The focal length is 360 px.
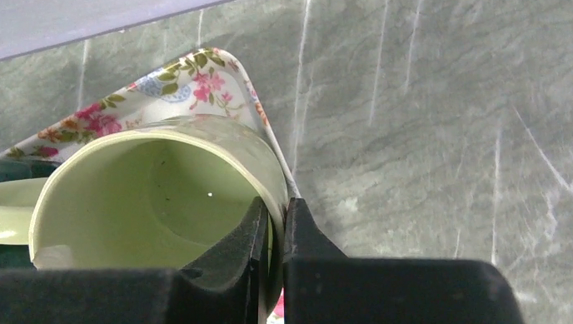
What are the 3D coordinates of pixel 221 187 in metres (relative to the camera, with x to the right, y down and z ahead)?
(-0.035, 0.014, 0.200)

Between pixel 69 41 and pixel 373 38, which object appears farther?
pixel 69 41

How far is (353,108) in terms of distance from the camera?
20.5cm

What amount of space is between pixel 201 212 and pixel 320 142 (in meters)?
0.078

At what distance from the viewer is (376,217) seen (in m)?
0.205

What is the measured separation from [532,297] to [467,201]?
0.202 feet

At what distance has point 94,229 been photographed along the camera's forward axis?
0.491 ft

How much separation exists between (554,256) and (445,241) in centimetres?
5.6

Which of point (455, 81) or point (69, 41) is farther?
point (69, 41)

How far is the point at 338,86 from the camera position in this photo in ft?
0.678

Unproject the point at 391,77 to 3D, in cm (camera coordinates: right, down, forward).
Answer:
(5.9, -4.8, 20.1)

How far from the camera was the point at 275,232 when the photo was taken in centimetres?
10.2

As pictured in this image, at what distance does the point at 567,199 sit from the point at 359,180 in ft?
0.360

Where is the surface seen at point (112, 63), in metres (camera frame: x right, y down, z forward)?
(-0.113, -0.063, 0.235)

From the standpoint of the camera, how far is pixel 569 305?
0.613 ft

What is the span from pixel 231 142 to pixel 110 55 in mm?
149

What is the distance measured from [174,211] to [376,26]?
15.1 cm

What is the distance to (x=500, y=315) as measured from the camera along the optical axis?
0.101 feet

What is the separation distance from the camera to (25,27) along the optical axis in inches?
9.38

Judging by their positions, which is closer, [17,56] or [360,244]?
[360,244]

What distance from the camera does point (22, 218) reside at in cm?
13.4
